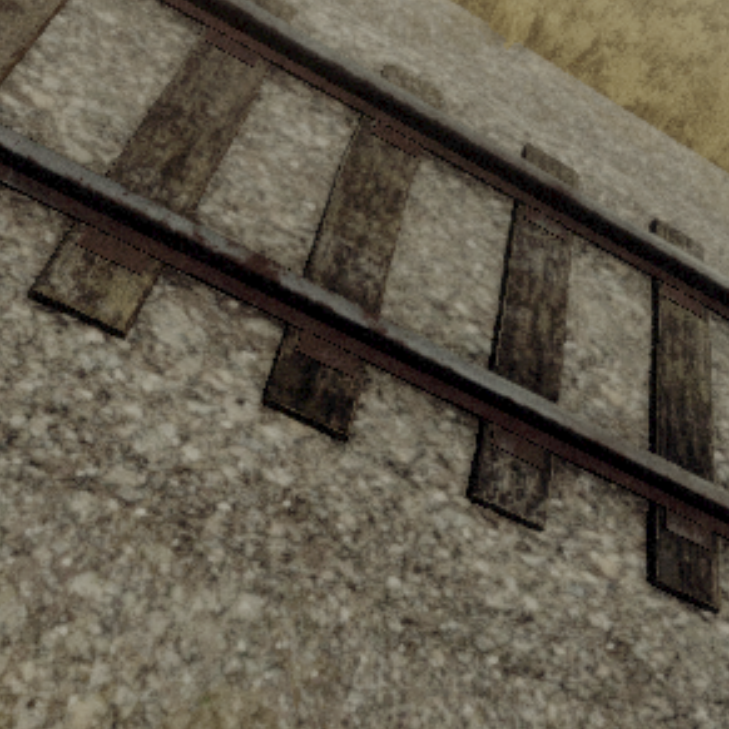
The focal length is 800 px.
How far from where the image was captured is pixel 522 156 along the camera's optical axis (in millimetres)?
4932

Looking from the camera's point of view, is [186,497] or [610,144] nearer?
[186,497]

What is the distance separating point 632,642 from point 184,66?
3.44 m

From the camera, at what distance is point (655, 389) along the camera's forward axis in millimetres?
4383

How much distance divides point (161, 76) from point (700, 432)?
3353mm

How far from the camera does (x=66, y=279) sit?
3103 mm

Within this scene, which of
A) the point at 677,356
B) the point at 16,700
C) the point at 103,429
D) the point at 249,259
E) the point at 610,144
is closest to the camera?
the point at 16,700

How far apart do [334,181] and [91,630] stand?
7.89 feet

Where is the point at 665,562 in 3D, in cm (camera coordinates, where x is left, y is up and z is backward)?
(-140, -92, -379)

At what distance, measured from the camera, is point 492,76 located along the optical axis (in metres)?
5.55

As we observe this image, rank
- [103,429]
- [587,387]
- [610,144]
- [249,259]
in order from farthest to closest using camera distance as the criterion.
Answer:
[610,144] → [587,387] → [249,259] → [103,429]

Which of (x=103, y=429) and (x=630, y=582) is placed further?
(x=630, y=582)

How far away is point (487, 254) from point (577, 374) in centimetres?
80

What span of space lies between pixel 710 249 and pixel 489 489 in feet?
9.49

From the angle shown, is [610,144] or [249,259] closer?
[249,259]

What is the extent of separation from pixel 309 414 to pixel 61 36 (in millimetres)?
2204

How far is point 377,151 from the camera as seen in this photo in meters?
4.30

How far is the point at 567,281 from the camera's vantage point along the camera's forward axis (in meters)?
4.48

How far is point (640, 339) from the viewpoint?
4.61m

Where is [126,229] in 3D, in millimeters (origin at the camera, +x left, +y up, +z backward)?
(993, 564, -3306)

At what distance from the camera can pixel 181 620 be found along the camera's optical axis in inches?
114

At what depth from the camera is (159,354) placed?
3191mm

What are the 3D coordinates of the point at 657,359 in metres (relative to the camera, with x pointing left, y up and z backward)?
(-1.62, 0.03, -4.50)
